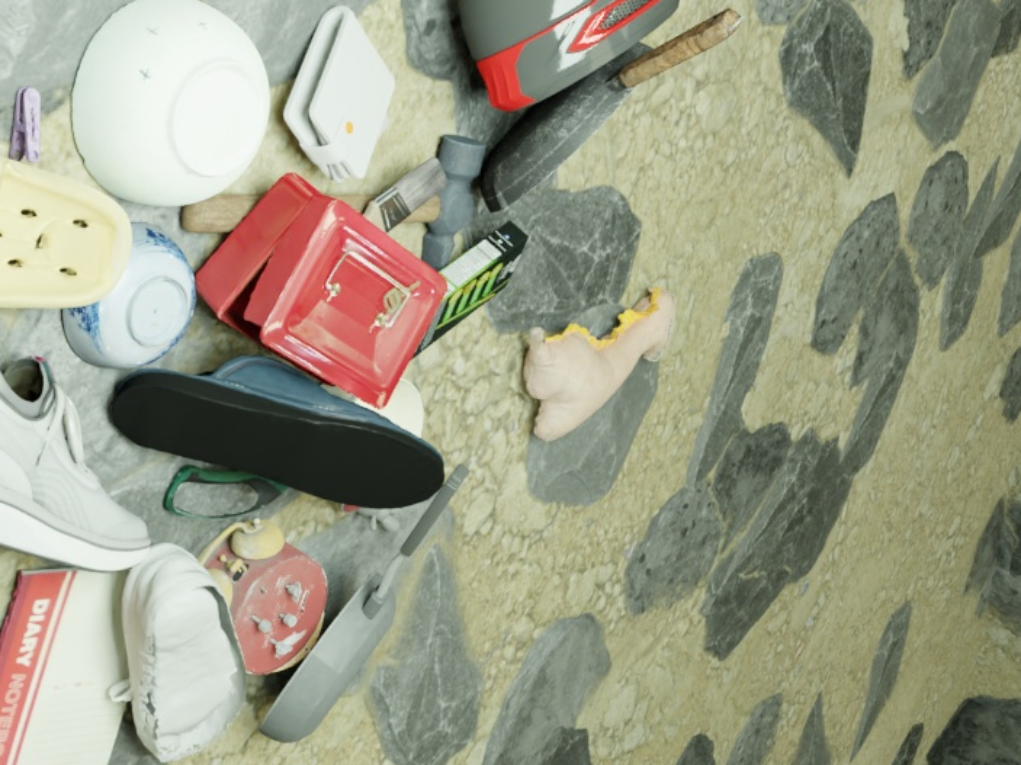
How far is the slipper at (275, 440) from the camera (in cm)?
104.6
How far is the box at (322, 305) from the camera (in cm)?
104.6
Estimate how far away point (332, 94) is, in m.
1.049
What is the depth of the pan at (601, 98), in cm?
112.1
